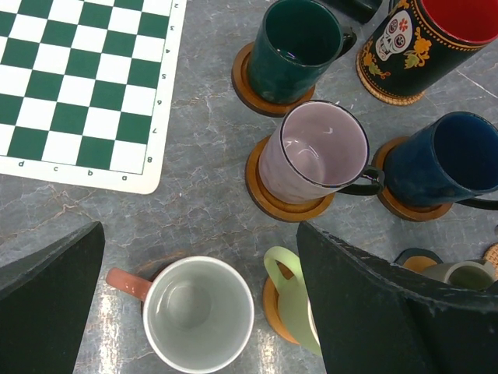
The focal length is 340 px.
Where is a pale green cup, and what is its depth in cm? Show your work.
Pixel: (294, 307)
Opposite edges: (277, 246), (307, 348)
Size in the image = √((307 - 277)² + (348 - 246)²) = 106 px
True size ≈ 8.6 cm
Depth = focal length · true size / size in the image = 340 · 8.6 / 106 = 27.6 cm
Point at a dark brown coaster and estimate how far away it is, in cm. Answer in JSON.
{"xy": [271, 109], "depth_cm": 41.4}
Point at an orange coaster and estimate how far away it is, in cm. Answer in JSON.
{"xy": [285, 212], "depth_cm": 37.8}
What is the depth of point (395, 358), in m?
0.07
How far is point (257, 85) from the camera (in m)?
0.40
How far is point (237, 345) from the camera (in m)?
0.24
